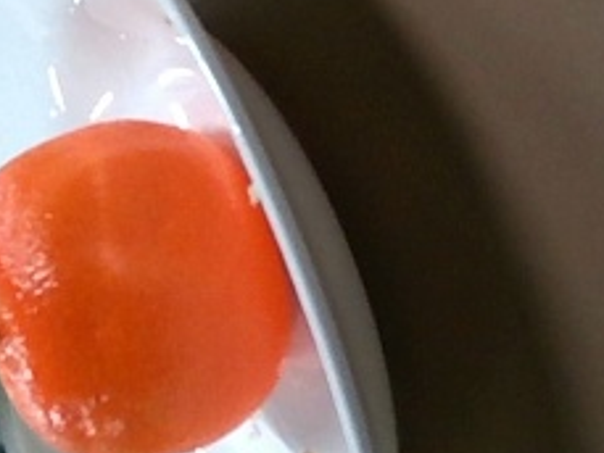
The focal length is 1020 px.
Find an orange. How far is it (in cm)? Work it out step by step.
Pixel: (130, 285)
Opposite edges: (73, 132), (187, 449)
Size in pixels = √((187 - 73)² + (449 - 132)²) = 337 px
Physical size ≈ 6.5 cm
Depth = focal length · physical size / size in pixels = 1020 · 6.5 / 337 = 19.7 cm
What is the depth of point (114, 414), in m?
0.190
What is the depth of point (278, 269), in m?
0.193
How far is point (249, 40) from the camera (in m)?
0.200
